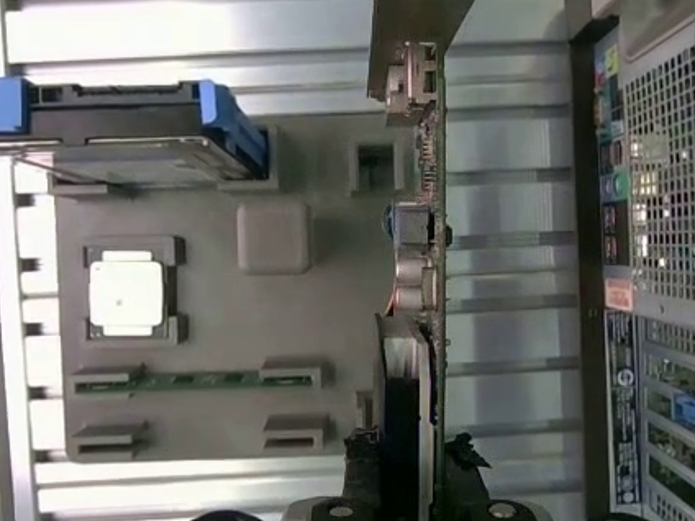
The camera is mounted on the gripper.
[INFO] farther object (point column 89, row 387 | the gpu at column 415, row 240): point column 89, row 387
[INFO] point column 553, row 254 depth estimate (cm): 40.1
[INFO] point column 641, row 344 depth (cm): 38.4
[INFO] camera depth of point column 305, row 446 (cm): 38.0
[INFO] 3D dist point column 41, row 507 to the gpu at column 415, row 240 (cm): 37.0
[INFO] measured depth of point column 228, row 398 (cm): 40.0
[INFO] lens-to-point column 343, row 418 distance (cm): 40.0
